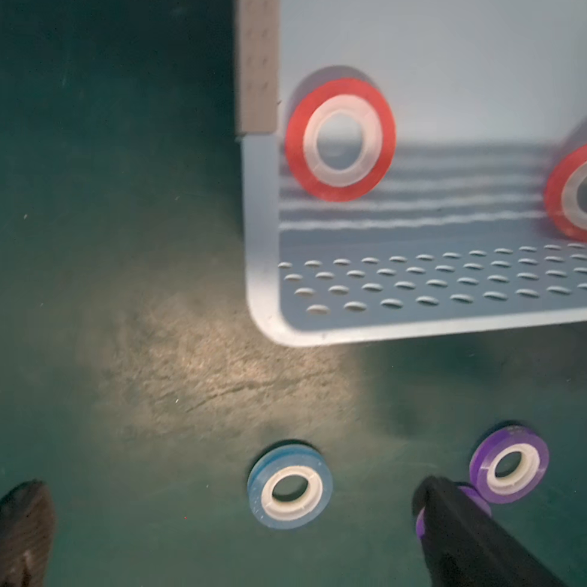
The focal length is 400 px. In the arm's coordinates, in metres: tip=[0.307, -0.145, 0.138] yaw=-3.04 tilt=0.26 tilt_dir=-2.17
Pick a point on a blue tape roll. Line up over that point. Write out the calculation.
Blue tape roll: pixel (290, 460)
Spot straight below the gripper: (199, 281)
Error right in the image ≈ 0.052 m
Error up in the image ≈ -0.111 m
Image right, in the arm's axes = (cos(yaw), sin(yaw)) = (cos(-3.04), sin(-3.04)) = (-0.995, -0.101)
Image up, in the arm's axes = (-sin(yaw), cos(yaw)) = (0.101, -0.995)
Move = error right × image right + error up × image up = 0.052 × (-0.995, -0.101) + (-0.111) × (0.101, -0.995) = (-0.063, 0.105) m
Goal = tip + move = (0.307, -0.145) + (-0.063, 0.105) = (0.244, -0.040) m
Distance to move = √((-0.063)² + 0.105²) = 0.122 m
Already lined up (within 0.02 m)? 0.122 ≥ 0.02, so no
